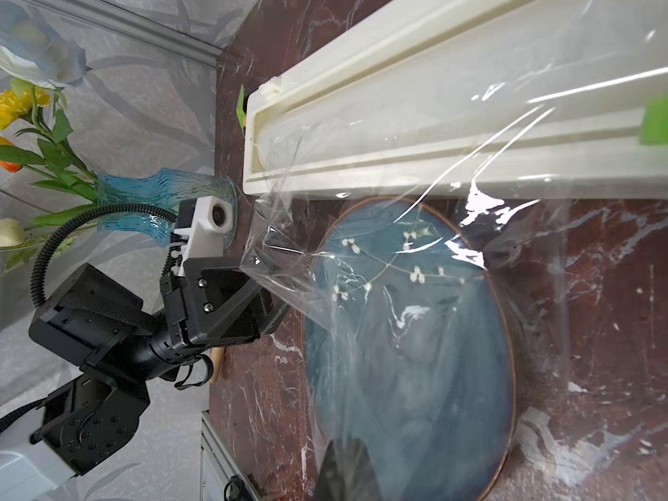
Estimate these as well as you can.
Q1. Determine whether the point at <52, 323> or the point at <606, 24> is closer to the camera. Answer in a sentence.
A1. Pretty sure it's the point at <606, 24>.

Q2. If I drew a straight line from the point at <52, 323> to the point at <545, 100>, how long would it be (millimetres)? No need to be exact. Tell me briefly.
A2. Somewhere around 367 millimetres.

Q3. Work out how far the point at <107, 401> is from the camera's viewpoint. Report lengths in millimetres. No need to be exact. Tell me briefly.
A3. About 292 millimetres from the camera.

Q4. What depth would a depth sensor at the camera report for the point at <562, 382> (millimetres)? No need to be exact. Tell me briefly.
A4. 169 millimetres.

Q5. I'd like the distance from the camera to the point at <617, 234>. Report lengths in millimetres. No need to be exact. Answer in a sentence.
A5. I'd say 154 millimetres.

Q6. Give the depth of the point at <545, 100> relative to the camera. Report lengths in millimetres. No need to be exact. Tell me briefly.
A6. Depth: 118 millimetres.

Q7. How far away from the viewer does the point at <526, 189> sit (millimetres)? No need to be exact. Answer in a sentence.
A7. Its depth is about 124 millimetres.

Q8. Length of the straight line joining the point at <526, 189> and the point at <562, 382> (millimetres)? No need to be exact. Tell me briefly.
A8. Roughly 111 millimetres.

